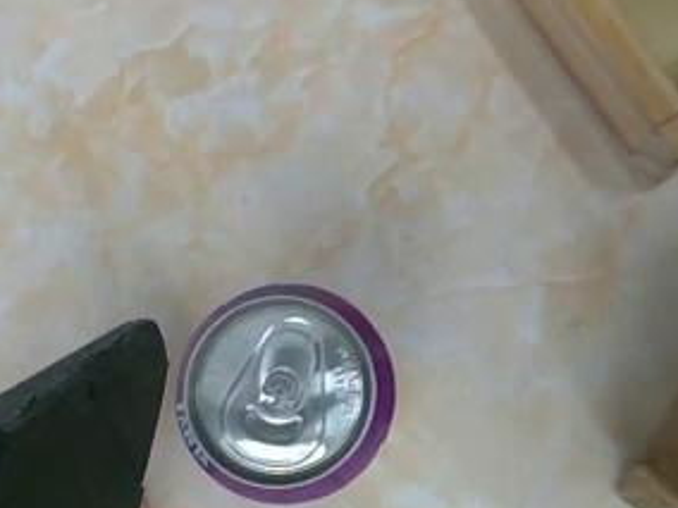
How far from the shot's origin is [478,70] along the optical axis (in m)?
0.400

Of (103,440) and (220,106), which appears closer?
(103,440)

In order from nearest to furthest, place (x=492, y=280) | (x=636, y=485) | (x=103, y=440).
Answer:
(x=103, y=440) → (x=636, y=485) → (x=492, y=280)

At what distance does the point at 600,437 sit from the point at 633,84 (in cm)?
14.1

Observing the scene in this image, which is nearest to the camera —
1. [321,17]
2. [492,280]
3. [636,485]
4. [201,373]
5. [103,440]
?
[103,440]

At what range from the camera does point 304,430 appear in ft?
0.875

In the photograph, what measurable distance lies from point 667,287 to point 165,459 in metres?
0.215

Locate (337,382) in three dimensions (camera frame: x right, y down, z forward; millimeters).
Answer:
(0, 37, 268)

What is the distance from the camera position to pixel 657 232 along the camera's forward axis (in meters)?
0.383

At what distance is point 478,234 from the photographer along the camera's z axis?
387 millimetres

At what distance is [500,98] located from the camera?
397 mm

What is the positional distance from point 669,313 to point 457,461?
0.351 feet

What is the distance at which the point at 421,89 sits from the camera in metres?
0.400

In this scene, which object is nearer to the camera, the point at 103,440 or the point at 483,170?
the point at 103,440

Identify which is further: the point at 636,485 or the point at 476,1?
the point at 476,1

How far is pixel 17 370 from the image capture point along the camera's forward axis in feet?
1.277

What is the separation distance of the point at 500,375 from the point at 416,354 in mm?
35

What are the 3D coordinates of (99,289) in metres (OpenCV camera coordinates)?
(-0.097, 0.014, 0.393)

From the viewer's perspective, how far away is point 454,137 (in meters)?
0.395

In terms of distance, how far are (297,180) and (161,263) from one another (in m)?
0.066

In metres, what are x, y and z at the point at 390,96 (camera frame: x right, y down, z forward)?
(0.023, -0.068, 0.400)

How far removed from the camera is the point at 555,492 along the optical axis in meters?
0.367

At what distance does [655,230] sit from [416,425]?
12.9 cm
